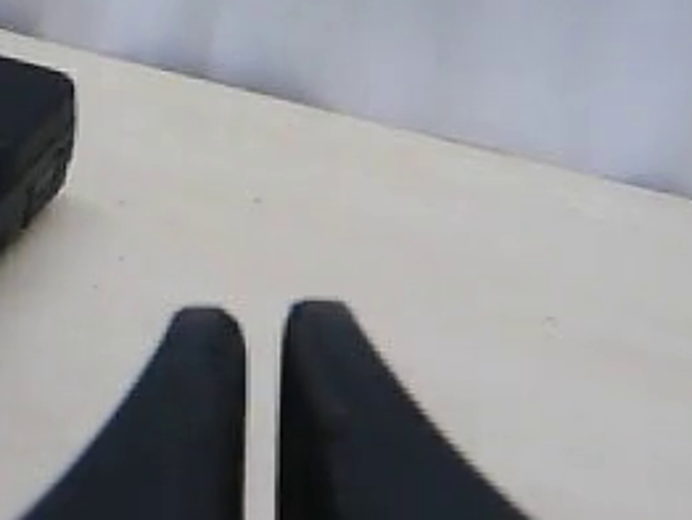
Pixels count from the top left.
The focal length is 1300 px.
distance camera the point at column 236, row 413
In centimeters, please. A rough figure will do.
10 cm
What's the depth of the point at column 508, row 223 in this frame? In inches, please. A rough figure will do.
27 in
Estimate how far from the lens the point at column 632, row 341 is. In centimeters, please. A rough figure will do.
60 cm
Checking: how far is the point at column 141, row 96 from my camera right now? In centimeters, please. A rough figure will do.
72 cm
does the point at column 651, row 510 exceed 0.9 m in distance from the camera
no
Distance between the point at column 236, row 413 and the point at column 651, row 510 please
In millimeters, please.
435 mm
